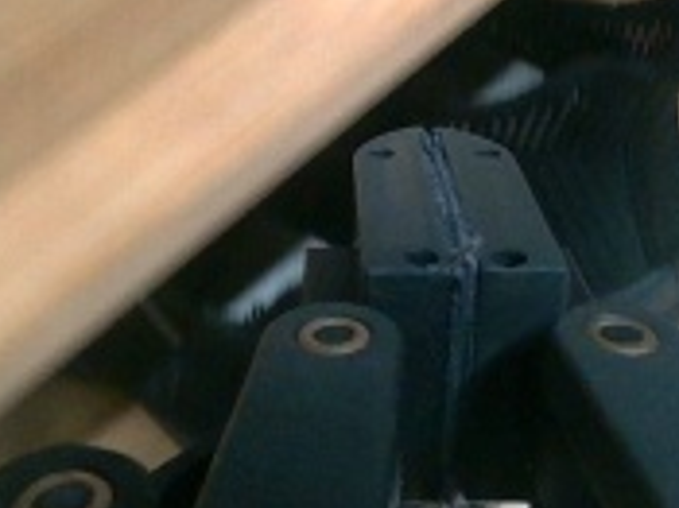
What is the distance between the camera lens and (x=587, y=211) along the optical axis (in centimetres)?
22.6

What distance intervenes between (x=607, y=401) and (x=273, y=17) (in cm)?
7.8

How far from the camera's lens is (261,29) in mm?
120

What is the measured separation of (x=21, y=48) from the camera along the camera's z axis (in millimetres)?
126

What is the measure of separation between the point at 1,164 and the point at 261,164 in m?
0.036

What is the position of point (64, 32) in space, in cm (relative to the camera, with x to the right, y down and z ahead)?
(-4.2, -3.4, 12.6)

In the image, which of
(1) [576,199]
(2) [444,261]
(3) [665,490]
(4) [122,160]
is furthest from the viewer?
(1) [576,199]

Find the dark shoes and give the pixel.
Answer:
(614,149)

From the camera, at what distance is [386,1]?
119 mm

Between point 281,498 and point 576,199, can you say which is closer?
point 281,498

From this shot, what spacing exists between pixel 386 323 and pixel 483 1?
0.068 meters

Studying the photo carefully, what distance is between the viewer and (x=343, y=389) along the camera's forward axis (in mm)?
67

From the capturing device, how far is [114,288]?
0.349 feet

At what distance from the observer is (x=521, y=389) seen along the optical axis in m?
0.080

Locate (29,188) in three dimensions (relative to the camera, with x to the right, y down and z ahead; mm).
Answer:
(-41, -9, 112)

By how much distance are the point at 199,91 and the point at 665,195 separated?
0.522 feet

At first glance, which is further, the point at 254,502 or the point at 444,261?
the point at 444,261

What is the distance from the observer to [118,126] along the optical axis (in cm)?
11.5
